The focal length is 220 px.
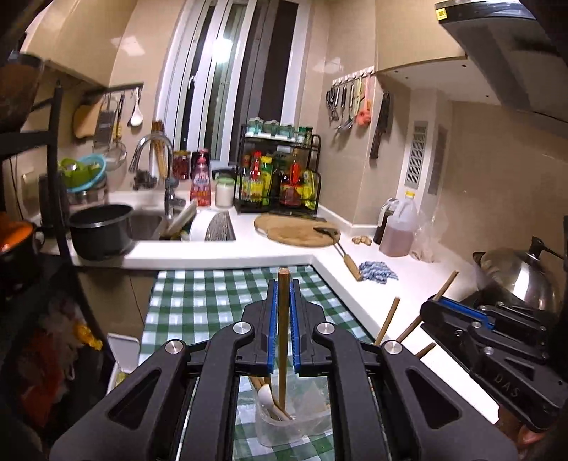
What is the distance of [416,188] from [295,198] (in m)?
0.566

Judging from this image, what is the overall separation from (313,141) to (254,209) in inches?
18.85

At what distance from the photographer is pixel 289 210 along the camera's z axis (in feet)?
3.457

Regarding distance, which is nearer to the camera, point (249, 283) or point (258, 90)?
point (249, 283)

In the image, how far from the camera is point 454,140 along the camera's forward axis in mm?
670

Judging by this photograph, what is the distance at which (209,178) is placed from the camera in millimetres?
1003

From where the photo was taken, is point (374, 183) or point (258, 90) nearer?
point (374, 183)

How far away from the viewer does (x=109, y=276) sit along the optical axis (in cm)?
50.2

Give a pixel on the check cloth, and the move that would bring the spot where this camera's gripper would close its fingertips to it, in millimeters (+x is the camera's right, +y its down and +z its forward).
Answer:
[213, 294], offset (-180, 127, 384)

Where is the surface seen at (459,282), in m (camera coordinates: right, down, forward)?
(0.635, 0.188, 0.587)

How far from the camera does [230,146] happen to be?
1111 mm

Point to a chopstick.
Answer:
(283,340)

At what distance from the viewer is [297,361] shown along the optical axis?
63mm

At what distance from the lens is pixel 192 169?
3.265 ft

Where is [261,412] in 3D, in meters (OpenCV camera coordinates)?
(-0.021, 0.167, 0.148)

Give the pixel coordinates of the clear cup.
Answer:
[302, 426]

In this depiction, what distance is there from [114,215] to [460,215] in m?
1.288

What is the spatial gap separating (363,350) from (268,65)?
1.351 m

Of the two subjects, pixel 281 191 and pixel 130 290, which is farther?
pixel 281 191

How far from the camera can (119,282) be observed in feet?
1.709
